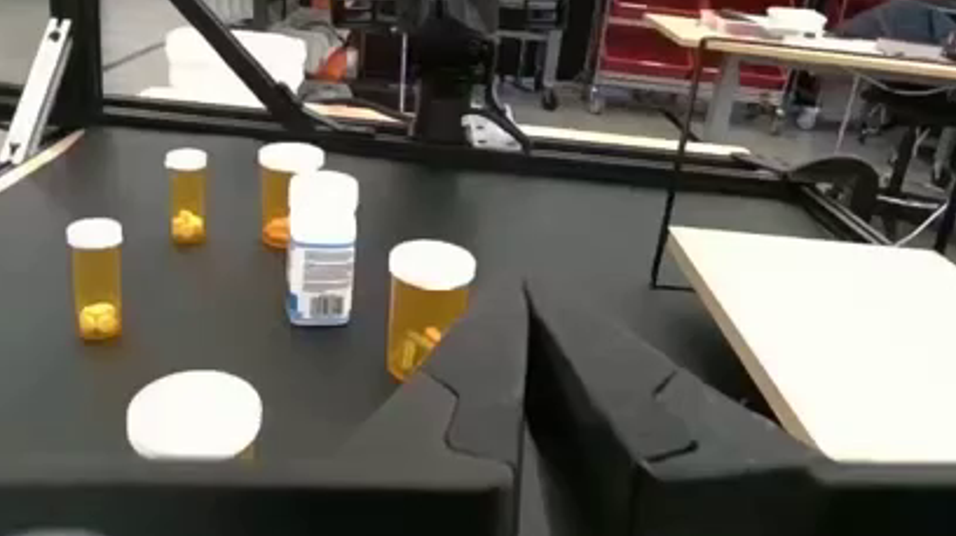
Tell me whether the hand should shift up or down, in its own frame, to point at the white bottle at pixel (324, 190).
Down.
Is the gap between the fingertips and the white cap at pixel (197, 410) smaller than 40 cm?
Yes.
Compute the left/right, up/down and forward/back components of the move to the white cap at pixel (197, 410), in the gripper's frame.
9.7 cm to the left, then 11.6 cm down, then 12.3 cm forward.
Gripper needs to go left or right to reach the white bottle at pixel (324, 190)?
Left.
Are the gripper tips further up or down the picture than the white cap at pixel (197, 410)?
Up.
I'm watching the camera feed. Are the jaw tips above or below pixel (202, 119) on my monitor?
Below.
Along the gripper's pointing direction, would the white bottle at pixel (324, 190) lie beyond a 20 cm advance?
Yes.
